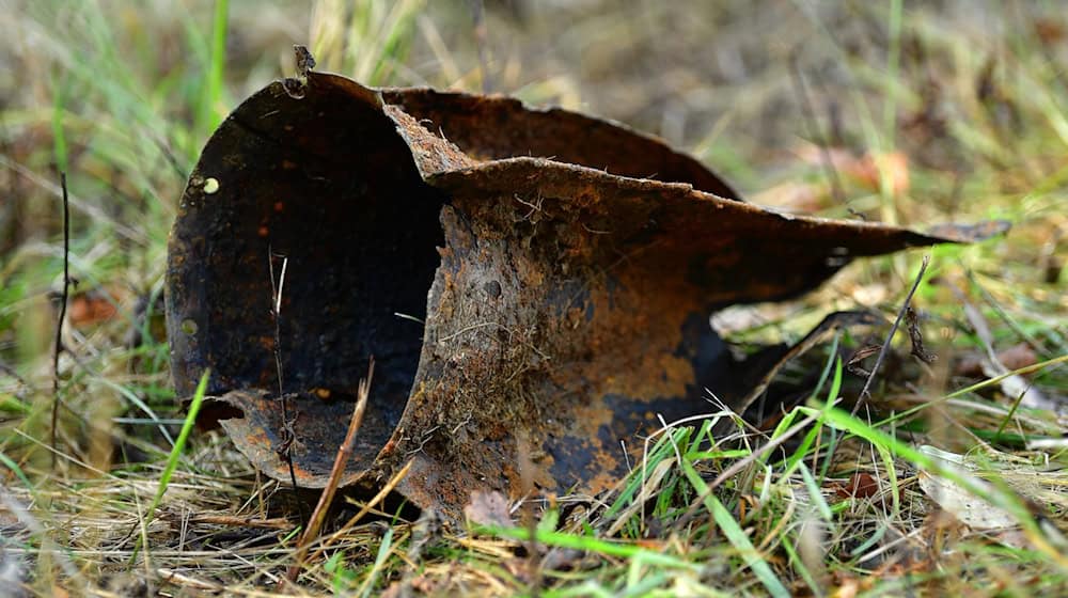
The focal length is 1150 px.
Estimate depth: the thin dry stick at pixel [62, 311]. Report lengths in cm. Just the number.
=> 38.4
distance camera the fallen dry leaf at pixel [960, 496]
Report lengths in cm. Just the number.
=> 32.1
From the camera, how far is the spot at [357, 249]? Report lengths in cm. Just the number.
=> 41.2
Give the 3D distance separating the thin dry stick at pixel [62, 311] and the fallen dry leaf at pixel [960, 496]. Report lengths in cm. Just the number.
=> 28.8
